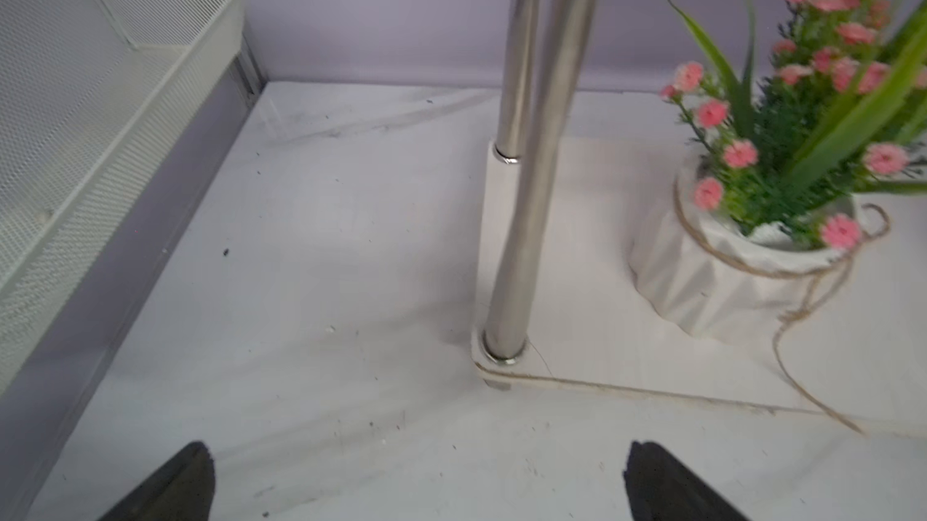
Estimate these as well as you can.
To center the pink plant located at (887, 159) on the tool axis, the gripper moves 6.2 in to the right and 1.8 in up.
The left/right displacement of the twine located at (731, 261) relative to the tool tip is 6.0 in to the right.
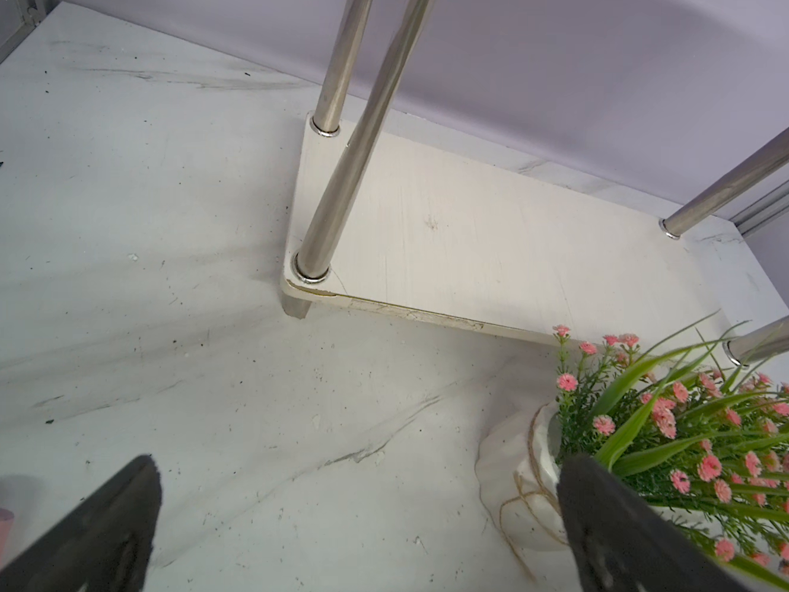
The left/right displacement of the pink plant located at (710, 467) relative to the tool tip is 6.7 in to the right.
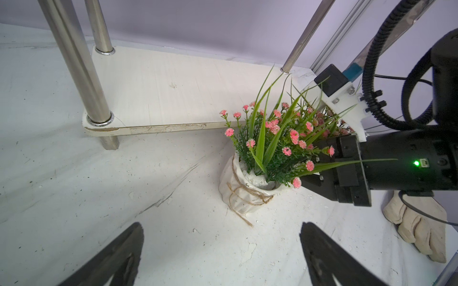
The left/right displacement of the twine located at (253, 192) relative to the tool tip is 1.5 in to the right.
